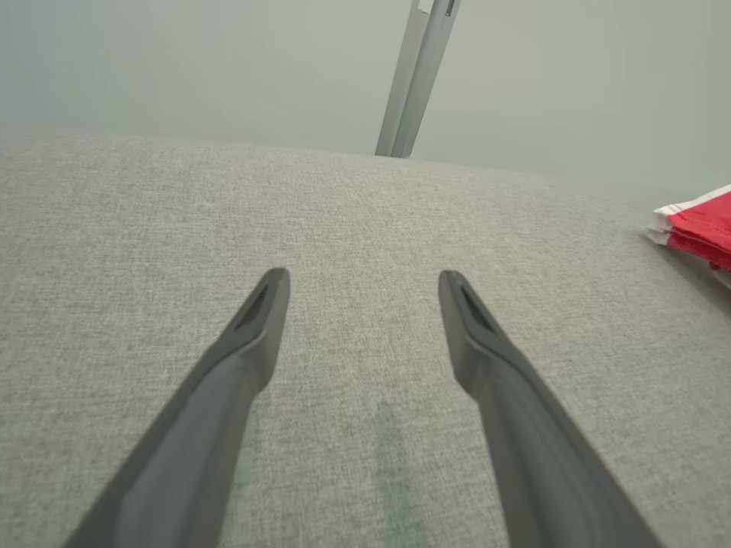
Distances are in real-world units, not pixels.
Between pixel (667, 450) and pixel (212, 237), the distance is 0.22 metres.
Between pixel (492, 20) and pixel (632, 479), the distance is 0.63 metres.
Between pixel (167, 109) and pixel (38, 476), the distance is 0.55 metres.
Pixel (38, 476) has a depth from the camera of 0.10 metres.
